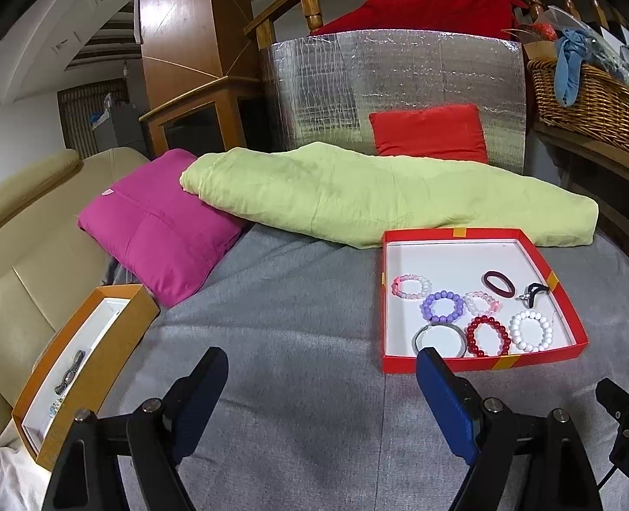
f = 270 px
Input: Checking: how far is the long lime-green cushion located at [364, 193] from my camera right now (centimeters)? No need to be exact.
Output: 48 cm.
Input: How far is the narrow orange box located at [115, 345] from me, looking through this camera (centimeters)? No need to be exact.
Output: 31 cm.
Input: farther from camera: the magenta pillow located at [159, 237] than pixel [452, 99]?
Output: No.
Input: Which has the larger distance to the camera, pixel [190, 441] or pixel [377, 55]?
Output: Pixel [377, 55].
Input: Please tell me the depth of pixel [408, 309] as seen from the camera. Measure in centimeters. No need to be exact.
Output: 33 cm.
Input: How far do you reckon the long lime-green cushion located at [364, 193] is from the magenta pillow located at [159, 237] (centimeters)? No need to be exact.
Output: 40 cm.
